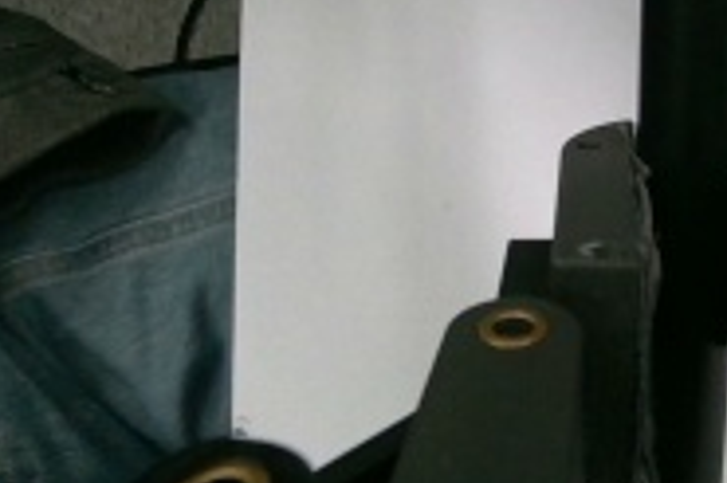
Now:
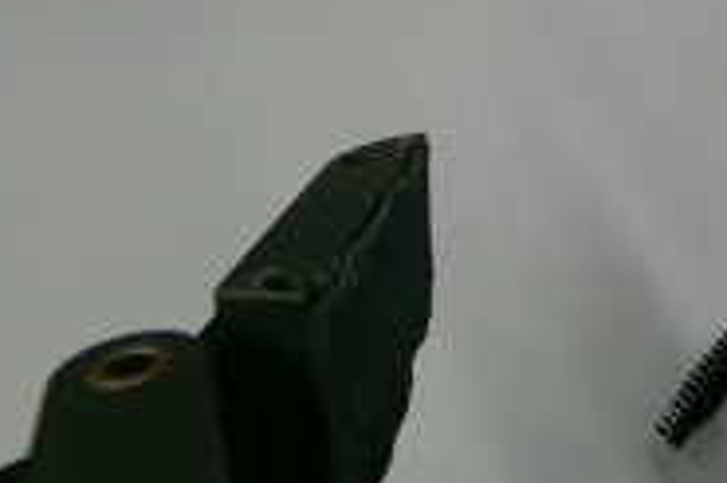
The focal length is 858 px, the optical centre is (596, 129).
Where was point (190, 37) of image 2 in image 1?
hidden
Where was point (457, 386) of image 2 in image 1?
out of view
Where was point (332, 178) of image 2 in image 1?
on the gripper
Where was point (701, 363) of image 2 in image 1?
out of view
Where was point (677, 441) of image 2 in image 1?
out of view
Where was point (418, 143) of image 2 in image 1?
on the gripper
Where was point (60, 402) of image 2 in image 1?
on the gripper
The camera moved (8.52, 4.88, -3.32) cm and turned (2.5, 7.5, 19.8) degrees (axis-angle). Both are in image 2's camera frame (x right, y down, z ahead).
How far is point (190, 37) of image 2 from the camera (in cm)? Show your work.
In image 1: hidden, so can't triangulate
Estimated depth ≈ 21.4 cm
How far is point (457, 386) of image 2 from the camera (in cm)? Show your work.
In image 1: out of view, so can't triangulate
Estimated depth ≈ 15.8 cm
